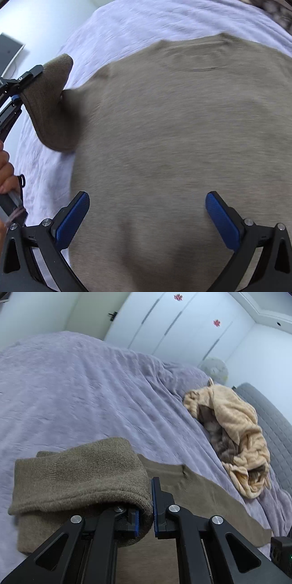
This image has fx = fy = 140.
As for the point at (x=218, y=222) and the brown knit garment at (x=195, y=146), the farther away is the brown knit garment at (x=195, y=146).
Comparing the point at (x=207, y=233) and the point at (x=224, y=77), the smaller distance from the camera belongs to the point at (x=207, y=233).
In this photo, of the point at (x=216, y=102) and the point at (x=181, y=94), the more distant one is the point at (x=181, y=94).
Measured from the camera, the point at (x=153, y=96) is 166 millimeters away.
